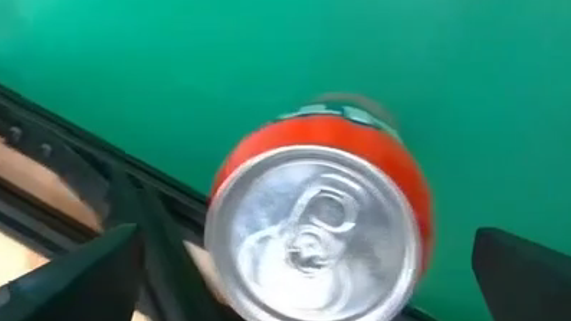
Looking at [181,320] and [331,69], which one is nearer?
[181,320]

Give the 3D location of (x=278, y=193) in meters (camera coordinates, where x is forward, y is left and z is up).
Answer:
(0.118, 0.002, -0.008)

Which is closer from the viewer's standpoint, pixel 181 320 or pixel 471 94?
pixel 181 320

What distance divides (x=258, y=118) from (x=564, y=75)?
14.4 centimetres

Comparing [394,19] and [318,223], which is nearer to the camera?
[318,223]

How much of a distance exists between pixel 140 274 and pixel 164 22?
169mm

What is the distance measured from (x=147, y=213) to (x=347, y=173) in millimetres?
135

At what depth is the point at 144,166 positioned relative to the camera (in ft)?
0.84

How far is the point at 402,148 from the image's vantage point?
0.419 feet

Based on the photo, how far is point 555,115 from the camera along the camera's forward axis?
0.22 meters

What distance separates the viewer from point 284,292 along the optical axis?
123 millimetres

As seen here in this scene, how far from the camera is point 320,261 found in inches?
4.69

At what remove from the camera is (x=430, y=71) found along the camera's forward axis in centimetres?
22.3

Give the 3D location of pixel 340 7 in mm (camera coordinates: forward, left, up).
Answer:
(223, -26, 72)

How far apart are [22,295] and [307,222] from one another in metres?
0.07

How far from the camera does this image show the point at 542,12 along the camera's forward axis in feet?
0.69

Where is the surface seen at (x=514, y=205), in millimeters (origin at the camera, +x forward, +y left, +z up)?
(230, -111, -22)

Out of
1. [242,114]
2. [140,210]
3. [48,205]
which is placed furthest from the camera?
[48,205]

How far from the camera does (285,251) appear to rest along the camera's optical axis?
0.396ft

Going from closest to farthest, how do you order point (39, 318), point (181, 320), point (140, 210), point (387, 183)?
point (39, 318) → point (387, 183) → point (181, 320) → point (140, 210)

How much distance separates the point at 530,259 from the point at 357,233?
0.04m

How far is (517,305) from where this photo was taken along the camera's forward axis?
92 millimetres

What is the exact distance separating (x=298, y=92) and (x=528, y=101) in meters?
0.11
